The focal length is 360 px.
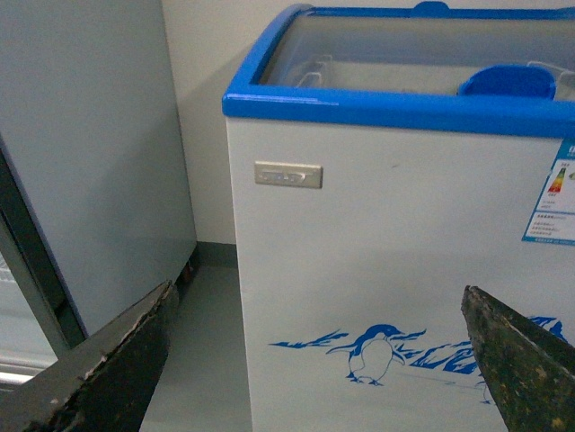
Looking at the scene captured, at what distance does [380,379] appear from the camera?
1.699 feet

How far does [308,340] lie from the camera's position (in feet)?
1.646

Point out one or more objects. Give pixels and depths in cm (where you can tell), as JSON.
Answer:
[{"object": "tall plain grey cabinet", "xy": [91, 162]}, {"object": "fridge", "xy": [404, 253], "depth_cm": 39.7}]

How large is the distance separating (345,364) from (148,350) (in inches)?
18.86

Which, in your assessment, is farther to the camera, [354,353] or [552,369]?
[354,353]

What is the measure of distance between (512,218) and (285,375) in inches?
15.21

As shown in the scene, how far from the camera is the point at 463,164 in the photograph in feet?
1.095

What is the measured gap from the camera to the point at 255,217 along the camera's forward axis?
411mm

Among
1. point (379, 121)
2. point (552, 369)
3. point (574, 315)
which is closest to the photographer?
point (552, 369)

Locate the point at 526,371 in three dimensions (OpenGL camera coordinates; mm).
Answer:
(52, -32, -77)

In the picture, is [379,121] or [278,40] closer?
[379,121]

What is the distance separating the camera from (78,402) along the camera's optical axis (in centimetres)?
6.0

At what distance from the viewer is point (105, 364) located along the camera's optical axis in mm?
68

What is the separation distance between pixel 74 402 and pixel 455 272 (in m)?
0.406

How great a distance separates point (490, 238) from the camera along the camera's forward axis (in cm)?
36.9

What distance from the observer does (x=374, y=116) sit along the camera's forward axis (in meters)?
0.320

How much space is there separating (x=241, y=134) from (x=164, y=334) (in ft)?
0.962

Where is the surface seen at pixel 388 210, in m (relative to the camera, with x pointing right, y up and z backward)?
(0.105, 0.011, -0.373)
